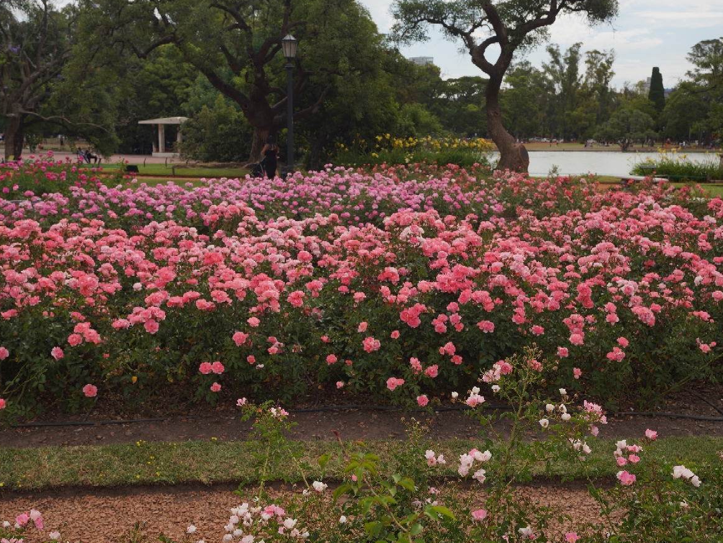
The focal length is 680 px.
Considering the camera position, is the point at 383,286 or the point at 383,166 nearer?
the point at 383,286

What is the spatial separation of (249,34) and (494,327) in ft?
62.3

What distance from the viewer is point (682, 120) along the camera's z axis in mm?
56168

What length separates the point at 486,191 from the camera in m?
10.4

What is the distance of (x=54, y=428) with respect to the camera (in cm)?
414

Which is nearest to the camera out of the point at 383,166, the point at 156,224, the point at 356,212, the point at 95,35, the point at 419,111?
the point at 156,224

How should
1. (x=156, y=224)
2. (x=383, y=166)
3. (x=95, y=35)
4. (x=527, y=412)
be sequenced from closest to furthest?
(x=527, y=412), (x=156, y=224), (x=383, y=166), (x=95, y=35)

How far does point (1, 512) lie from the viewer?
3231 millimetres

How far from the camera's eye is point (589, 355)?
14.2 ft

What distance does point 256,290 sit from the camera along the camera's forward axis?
14.0 ft

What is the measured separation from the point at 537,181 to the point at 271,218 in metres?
5.91

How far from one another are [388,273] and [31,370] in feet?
7.49

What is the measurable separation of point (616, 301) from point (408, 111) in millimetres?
22962

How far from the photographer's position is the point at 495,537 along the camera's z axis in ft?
7.62

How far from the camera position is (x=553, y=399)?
4.42 metres

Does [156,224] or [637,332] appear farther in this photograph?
[156,224]

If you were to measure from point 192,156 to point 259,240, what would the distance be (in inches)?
1117

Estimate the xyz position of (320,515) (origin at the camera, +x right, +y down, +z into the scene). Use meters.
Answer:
(-0.14, 0.81, 2.27)

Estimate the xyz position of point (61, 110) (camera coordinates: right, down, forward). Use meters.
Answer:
(-12.84, -6.90, 29.38)

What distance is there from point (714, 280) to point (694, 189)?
599 cm

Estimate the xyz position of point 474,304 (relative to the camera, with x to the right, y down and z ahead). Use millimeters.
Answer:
(735, 212, 4406)

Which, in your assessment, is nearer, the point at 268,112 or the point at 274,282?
the point at 274,282

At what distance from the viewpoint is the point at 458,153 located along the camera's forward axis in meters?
18.5
